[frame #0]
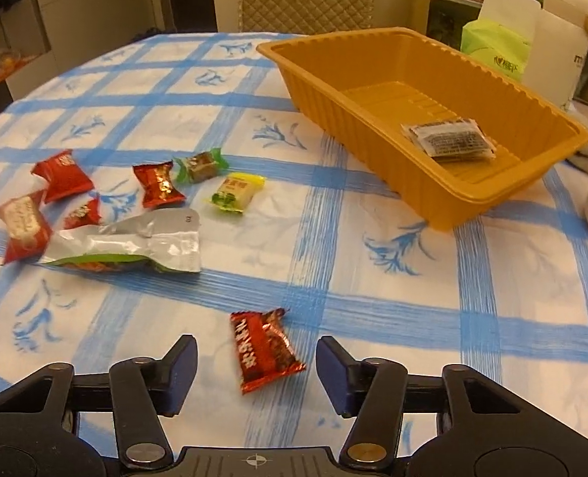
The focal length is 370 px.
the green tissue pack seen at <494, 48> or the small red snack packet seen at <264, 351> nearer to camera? small red snack packet
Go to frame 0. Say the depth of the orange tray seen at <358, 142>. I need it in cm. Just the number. 29.2
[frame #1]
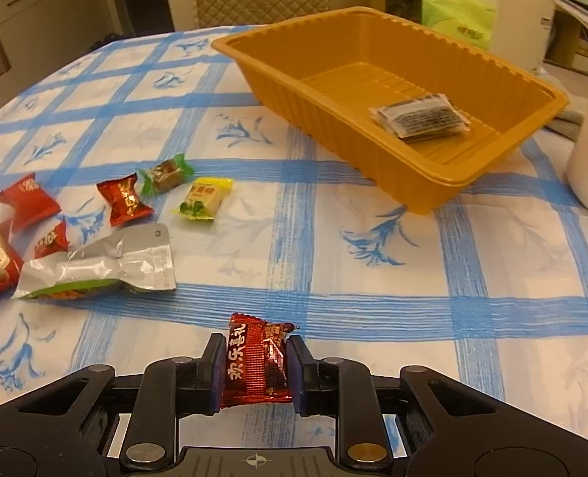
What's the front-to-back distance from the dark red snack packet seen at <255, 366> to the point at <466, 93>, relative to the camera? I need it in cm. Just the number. 20.2
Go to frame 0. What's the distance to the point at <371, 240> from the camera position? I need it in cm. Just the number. 25.4
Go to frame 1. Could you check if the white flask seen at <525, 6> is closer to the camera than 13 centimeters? No.
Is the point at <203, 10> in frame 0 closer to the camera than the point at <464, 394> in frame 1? No.
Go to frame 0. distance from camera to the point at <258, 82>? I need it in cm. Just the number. 42.3
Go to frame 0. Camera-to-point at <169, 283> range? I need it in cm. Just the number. 22.7
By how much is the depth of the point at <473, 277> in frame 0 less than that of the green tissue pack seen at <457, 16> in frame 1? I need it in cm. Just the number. 17.0
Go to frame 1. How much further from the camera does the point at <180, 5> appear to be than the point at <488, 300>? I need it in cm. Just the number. 97.9
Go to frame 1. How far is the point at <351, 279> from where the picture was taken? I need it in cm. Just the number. 22.2
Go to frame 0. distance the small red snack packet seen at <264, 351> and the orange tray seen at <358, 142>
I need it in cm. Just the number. 18.4
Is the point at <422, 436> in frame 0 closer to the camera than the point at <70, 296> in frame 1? Yes.
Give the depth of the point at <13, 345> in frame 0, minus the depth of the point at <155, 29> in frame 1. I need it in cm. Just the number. -256.7
